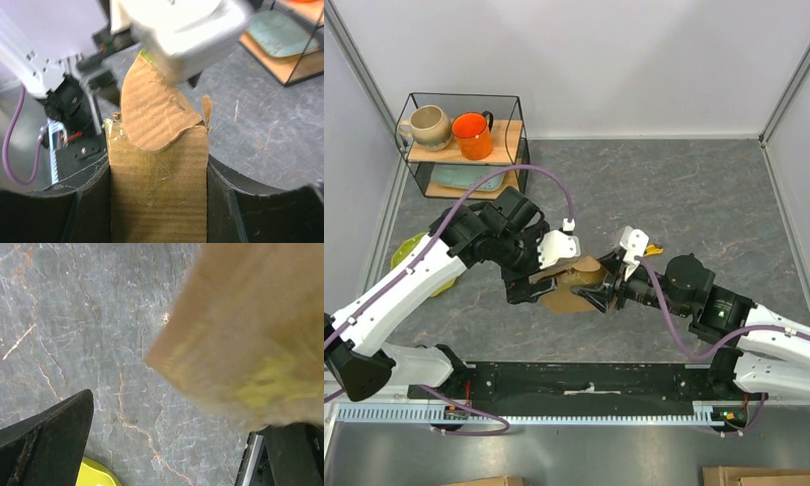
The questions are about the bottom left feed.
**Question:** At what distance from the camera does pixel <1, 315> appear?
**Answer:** 0.355 m.

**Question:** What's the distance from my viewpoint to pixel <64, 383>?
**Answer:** 0.383 m.

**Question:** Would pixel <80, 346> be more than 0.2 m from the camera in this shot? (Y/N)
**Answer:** Y.

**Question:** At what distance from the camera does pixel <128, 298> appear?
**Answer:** 0.336 m.

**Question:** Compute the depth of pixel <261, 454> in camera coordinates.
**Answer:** 0.397 m.

